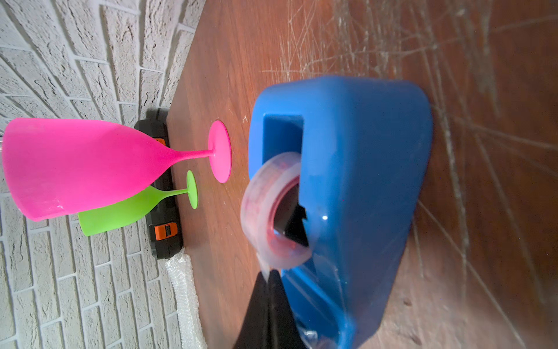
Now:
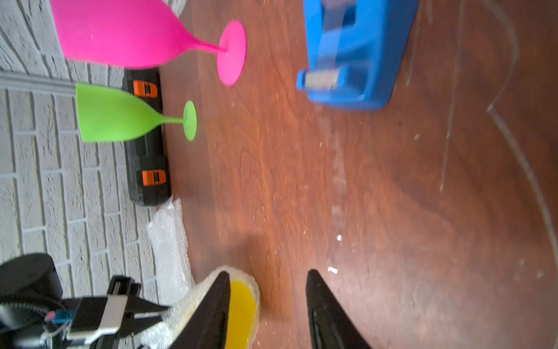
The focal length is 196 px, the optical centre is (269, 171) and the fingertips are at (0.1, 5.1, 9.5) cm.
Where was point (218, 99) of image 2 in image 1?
[212, 190]
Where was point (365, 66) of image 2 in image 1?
[337, 338]
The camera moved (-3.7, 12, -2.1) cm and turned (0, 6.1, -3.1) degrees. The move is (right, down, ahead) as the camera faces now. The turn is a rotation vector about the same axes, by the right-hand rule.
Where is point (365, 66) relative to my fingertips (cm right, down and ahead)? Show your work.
Same point in image 1: (337, 338)
Lens distortion: small
Corrected for the turn = (337, 338) rotated by (0, -6.1, 3.1) degrees = (306, 336)
Parallax in y = 336 - 66 = 270 px
Pixels from centre = 336 - 171 = 165 px
Depth = (focal length * move down - pixels from centre * move ahead) / parallax = (196 * 12 - 165 * (-2.1)) / 270 = (2352 - (-346.5)) / 270 = 2698.5 / 270 = 10.0 cm
Right of the camera ~ 4.9 cm
Down from the camera ~ -5.0 cm
From the fingertips = (right, down, depth) - fingertips = (4.9, -5.0, 10.0) - (0.1, 5.1, 9.5) = (4.8, -10.1, 0.5) cm
If I closed now, would that point be between the fingertips? no
